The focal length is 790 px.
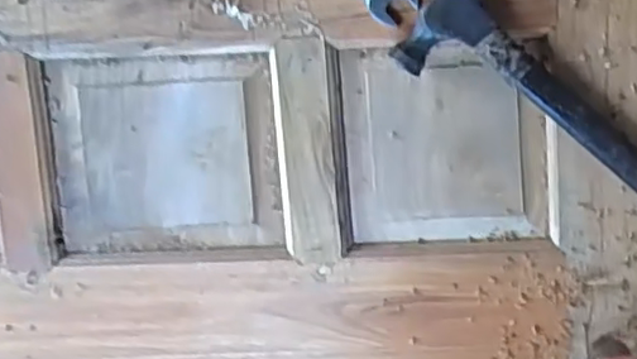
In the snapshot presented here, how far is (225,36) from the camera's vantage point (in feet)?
1.97

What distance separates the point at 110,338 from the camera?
669 millimetres

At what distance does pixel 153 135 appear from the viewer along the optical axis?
63.2cm

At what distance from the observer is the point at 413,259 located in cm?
61.0

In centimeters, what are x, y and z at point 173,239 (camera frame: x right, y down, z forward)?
(-11.2, 4.7, 64.7)

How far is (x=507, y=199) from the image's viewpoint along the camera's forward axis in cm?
58.7

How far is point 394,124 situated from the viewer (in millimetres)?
597

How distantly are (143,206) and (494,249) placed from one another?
0.28 m

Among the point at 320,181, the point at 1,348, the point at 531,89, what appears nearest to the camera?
the point at 531,89

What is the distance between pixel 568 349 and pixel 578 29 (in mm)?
244

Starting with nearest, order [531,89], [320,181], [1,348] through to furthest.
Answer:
1. [531,89]
2. [320,181]
3. [1,348]

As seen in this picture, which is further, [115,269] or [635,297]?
[115,269]

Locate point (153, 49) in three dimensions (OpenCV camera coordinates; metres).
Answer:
(-0.123, -0.098, 0.614)

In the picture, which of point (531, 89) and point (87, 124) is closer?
point (531, 89)

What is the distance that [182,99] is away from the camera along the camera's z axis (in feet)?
2.04

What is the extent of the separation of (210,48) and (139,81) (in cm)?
6.3

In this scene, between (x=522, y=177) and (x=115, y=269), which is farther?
(x=115, y=269)

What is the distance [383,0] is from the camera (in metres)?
0.57

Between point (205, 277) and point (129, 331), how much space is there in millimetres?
82

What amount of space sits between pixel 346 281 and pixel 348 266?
12 mm

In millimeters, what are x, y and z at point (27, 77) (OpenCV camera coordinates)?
(-220, -79, 637)

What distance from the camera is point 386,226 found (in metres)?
0.61

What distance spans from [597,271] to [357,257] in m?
0.18
